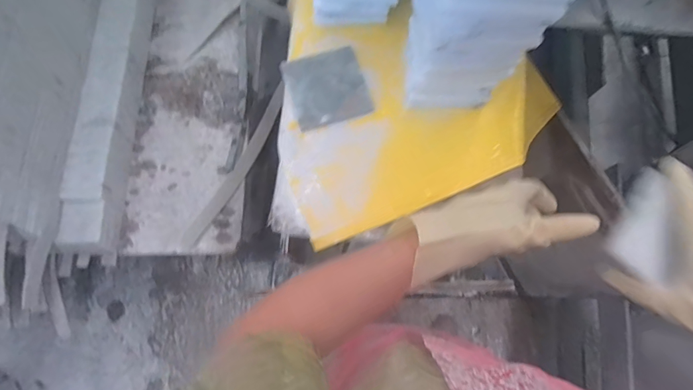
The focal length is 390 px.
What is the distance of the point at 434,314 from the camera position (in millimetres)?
1141

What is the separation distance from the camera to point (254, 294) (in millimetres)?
1257

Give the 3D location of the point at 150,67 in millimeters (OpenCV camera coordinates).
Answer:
(-580, -376, 1169)

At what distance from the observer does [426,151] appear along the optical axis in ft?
1.685

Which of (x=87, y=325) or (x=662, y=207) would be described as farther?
(x=87, y=325)

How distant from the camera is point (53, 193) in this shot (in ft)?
3.112

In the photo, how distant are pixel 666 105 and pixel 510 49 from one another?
1.228 meters

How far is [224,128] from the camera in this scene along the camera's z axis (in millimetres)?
1119

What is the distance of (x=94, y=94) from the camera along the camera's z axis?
1031 millimetres

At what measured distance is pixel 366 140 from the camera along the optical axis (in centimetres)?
50.9

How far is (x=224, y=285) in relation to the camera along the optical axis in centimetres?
125.4

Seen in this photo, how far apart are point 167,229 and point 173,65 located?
495mm

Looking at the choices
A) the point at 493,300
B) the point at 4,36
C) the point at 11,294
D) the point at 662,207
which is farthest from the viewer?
the point at 493,300

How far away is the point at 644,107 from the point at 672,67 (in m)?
0.133

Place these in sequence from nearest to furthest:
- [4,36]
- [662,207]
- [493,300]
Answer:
[662,207], [4,36], [493,300]

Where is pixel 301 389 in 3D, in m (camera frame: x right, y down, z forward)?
(-0.025, 0.110, 0.223)

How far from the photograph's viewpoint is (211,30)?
3.909 feet

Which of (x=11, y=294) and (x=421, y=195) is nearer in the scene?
(x=421, y=195)

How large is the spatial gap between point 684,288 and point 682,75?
1229 millimetres

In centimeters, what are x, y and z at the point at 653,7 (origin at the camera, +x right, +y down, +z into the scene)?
(49.2, -30.0, 63.2)

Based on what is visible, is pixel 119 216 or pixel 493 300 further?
pixel 493 300

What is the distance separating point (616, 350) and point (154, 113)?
1344 mm

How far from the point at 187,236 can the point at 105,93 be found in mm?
433
